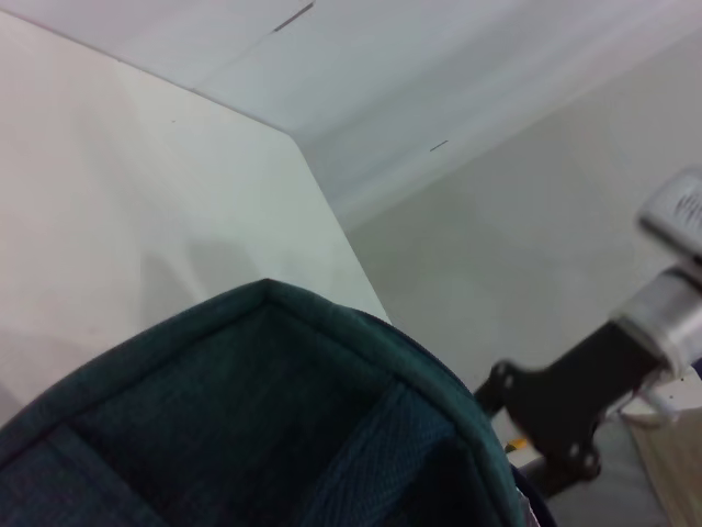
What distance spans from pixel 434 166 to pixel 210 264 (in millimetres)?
991

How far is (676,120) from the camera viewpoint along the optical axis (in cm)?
149.0

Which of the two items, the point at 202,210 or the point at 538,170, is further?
the point at 538,170

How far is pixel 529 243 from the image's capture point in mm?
1597

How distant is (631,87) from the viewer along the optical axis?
4.910 feet

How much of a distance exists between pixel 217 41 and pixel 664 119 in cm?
122.5

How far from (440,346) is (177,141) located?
1.21m

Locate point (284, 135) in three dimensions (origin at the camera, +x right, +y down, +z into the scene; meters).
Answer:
(-0.077, -0.170, 0.867)

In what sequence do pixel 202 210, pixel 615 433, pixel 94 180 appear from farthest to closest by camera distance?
pixel 615 433 > pixel 202 210 > pixel 94 180

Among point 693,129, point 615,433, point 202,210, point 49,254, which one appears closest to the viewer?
point 49,254

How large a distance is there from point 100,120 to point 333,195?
808 mm

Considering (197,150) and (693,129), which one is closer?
(197,150)

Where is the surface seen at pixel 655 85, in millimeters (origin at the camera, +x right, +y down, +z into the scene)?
(685, -400, 1486)

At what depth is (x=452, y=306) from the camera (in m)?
1.66

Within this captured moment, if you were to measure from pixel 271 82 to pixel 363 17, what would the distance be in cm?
12.0

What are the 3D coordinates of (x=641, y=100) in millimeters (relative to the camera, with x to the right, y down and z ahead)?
(659, -369, 1497)

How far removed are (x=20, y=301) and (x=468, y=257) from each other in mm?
1376

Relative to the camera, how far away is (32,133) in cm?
41.5

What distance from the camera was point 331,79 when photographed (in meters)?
0.78

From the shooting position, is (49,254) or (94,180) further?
(94,180)

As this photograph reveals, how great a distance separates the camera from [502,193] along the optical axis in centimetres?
158.9

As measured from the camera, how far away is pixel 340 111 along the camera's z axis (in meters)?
0.89

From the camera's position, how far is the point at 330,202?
51.83 inches
